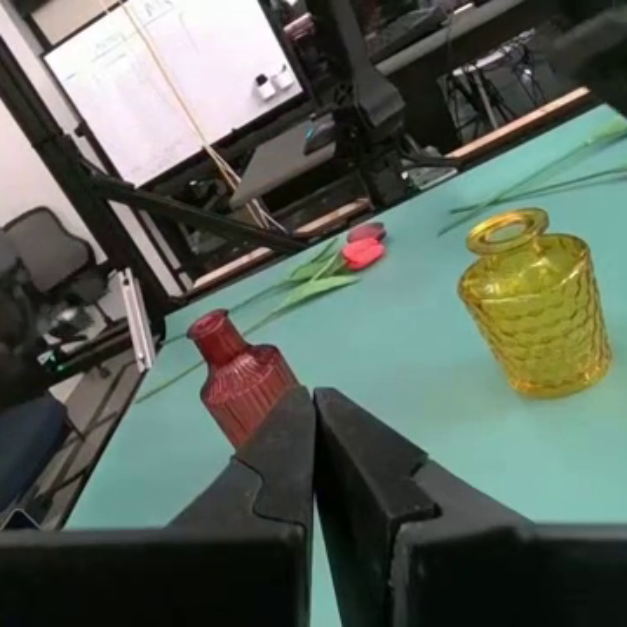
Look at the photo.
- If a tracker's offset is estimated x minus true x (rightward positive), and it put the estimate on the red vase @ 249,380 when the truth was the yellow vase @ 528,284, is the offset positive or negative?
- negative
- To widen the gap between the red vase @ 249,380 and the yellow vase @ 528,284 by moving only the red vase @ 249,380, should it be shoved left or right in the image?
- left
